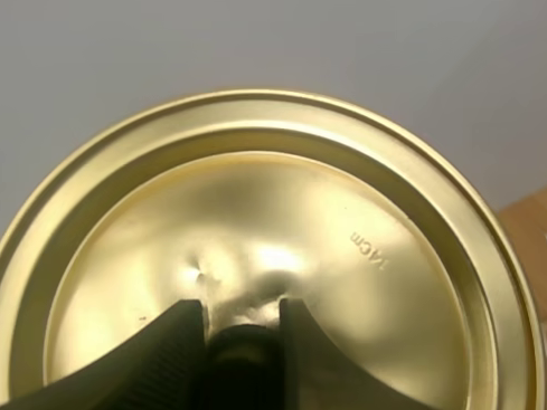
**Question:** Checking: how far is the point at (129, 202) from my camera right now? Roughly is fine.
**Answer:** about 15 cm

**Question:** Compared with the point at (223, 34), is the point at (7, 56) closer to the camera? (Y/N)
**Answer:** Y

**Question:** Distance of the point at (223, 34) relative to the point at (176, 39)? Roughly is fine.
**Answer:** about 3 cm

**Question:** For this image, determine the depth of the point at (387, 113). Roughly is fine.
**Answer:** about 35 cm

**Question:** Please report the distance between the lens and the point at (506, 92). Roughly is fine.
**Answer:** about 38 cm

